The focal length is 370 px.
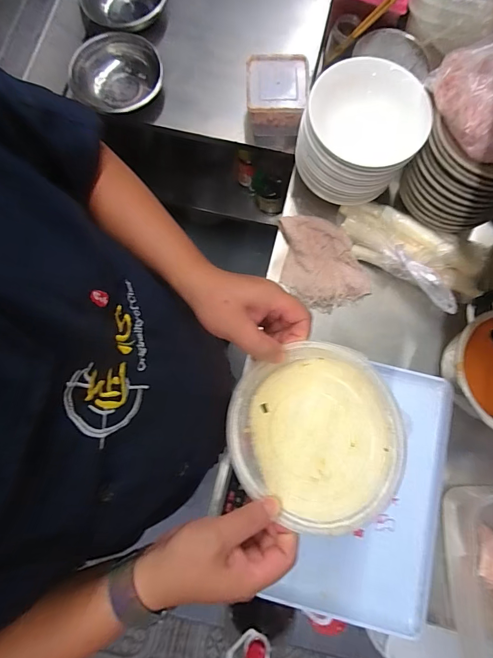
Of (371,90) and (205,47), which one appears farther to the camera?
(205,47)

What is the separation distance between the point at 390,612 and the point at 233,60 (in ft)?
3.292

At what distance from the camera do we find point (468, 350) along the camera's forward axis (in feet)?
1.868

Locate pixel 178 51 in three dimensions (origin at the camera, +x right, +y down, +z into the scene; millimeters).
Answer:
(-144, -602, 759)

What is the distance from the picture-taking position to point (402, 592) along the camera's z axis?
50.7 centimetres

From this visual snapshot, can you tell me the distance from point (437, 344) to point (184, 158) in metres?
0.919

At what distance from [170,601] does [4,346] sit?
0.247m

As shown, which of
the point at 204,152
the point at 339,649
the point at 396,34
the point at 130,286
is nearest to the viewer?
the point at 130,286

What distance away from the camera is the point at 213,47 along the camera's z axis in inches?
29.87

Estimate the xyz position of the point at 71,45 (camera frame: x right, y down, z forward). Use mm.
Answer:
(-335, -555, 705)

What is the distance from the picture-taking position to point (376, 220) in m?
0.676

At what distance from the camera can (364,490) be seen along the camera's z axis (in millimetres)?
325

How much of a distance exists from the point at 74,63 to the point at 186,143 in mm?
428

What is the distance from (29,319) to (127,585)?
243 millimetres

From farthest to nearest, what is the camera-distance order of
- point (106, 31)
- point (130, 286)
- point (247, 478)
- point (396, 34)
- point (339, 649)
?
point (339, 649) > point (106, 31) > point (396, 34) > point (247, 478) > point (130, 286)

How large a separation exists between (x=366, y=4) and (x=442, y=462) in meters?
0.811

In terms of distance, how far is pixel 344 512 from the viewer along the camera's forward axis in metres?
0.331

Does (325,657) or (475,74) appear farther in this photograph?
(325,657)

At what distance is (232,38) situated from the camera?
0.764 metres

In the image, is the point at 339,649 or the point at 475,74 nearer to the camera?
the point at 475,74

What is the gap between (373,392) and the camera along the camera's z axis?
0.322 meters

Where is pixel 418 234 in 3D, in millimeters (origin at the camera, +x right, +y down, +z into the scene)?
(328, -181, 648)

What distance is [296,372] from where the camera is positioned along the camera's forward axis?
365 millimetres
